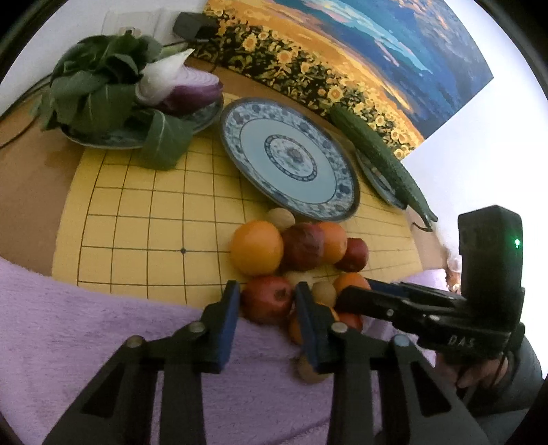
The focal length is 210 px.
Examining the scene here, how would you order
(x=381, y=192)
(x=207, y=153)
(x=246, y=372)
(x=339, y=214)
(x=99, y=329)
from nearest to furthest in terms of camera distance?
1. (x=99, y=329)
2. (x=246, y=372)
3. (x=207, y=153)
4. (x=339, y=214)
5. (x=381, y=192)

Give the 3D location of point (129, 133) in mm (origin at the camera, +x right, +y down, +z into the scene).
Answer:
(-110, -82, 130)

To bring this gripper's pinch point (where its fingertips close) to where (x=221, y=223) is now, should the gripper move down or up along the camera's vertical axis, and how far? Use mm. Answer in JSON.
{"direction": "up", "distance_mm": 43}

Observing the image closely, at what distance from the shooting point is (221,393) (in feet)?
0.302

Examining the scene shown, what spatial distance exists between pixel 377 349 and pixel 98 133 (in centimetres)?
20.2

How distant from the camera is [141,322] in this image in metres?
0.090

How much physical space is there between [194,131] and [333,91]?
0.928 ft

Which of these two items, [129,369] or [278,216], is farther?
[278,216]

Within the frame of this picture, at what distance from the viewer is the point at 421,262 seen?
306mm

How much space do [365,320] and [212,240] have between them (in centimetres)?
14.3

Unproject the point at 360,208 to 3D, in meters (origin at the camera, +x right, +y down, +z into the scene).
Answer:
(0.124, -0.032, 0.250)

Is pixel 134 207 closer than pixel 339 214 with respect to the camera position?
Yes

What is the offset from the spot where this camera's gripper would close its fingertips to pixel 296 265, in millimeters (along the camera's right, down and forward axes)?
(20, -15, 1)

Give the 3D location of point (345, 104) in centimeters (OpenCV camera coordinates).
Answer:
(14.6, -23.6, 30.8)

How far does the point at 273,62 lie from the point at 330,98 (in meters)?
0.120

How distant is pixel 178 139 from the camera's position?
0.133 meters

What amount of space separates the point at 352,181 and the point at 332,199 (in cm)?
5.1

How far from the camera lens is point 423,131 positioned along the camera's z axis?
304 millimetres

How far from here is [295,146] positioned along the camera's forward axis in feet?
0.750

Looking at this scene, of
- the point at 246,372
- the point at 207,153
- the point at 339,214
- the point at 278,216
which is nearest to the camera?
the point at 246,372

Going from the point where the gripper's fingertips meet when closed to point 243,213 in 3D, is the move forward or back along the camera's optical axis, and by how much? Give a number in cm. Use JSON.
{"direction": "forward", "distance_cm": 3.1}

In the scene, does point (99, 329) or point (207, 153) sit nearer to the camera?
point (99, 329)

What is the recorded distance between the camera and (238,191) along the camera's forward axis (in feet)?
0.552

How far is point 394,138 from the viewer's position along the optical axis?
1.115 feet

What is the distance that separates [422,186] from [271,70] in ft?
1.406

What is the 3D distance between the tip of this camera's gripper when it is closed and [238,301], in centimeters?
2.3

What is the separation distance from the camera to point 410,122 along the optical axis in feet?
0.979
